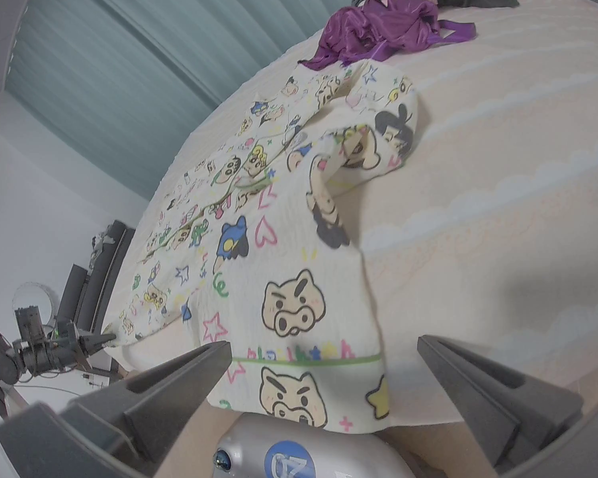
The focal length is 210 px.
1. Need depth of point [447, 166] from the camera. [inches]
approximately 4.2 inches
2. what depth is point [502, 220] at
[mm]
approximately 75 millimetres
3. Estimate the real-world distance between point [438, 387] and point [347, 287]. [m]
approximately 0.069 metres
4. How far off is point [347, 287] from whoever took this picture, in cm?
approximately 11.1 centimetres
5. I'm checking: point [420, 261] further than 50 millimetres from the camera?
yep
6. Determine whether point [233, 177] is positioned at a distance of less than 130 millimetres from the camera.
nope
